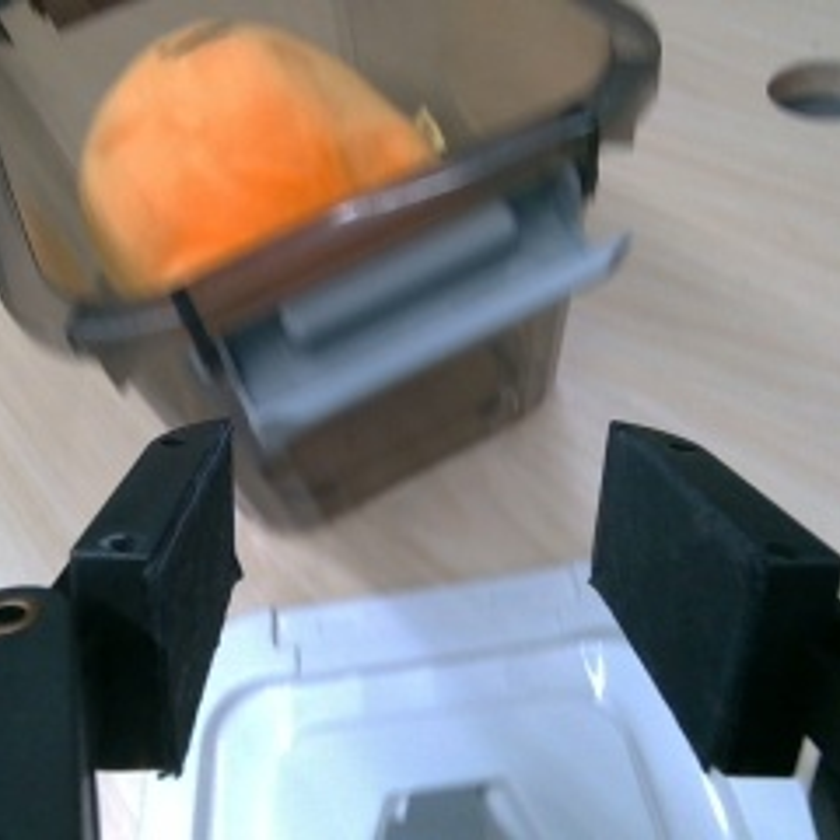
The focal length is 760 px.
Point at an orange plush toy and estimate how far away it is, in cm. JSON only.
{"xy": [246, 131], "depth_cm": 22.8}
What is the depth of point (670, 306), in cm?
29.1
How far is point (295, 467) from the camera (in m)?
0.23
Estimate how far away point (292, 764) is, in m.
0.22
